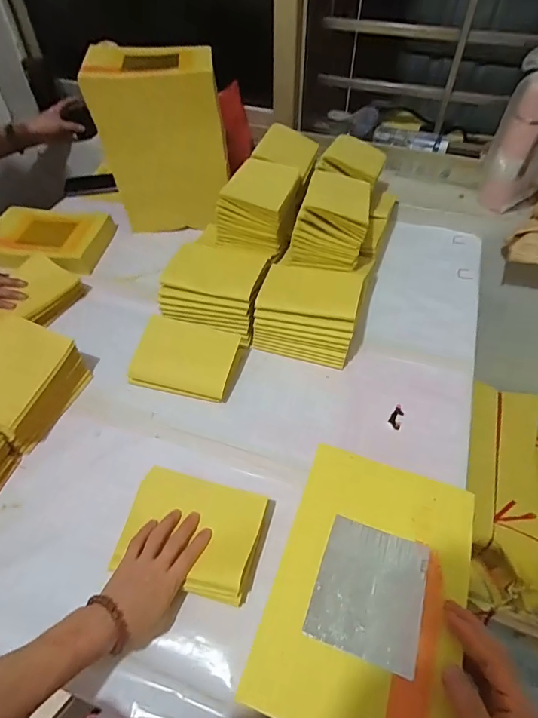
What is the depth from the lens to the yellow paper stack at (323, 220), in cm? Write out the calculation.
Edge pixels: (342, 174), (316, 268)
Physical span across the line of sight: about 17.6 cm
Apparent span = sqrt((342 - 316)^2 + (268 - 174)^2) = 98 px
Focal length: about 430 px
Distance = focal length * physical span / apparent span = 430 * 17.6 / 98 = 77.2 cm
